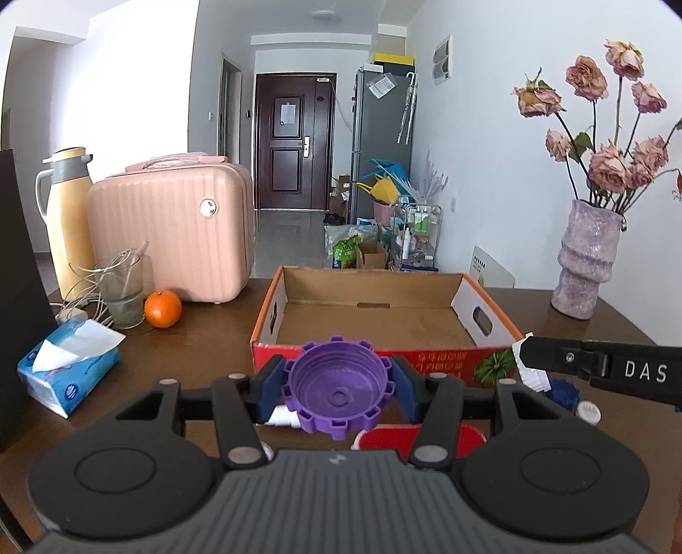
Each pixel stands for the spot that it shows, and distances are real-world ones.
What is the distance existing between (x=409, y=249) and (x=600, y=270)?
1611 millimetres

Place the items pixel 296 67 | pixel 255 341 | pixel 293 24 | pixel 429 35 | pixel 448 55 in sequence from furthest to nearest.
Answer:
pixel 296 67 > pixel 293 24 > pixel 429 35 > pixel 448 55 > pixel 255 341

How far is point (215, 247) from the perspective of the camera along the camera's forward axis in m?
0.47

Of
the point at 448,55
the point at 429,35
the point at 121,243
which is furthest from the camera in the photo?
the point at 429,35

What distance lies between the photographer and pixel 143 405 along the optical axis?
0.08m

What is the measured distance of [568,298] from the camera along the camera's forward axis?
0.55 metres

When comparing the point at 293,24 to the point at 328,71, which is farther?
the point at 328,71

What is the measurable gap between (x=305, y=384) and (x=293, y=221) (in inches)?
162.38

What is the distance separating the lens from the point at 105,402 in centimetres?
29.2

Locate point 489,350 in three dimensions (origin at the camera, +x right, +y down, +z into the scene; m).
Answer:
(0.175, 0.077, 0.335)

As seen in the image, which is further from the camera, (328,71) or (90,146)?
(328,71)

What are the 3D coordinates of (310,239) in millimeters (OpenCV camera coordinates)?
(-313, -497, 3518)

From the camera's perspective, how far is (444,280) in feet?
1.78

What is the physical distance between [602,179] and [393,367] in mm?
461

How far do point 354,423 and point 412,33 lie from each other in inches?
142.97

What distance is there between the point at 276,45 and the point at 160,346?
471.8 centimetres

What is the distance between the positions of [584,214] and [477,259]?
1.03 m

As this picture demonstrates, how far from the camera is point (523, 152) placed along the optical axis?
104.5cm

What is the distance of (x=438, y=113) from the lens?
6.619 ft

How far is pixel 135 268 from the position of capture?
447 millimetres

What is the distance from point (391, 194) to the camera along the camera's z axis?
100.89 inches

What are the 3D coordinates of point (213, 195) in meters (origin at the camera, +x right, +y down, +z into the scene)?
(-0.188, -0.132, 0.440)

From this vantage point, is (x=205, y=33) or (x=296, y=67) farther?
(x=296, y=67)
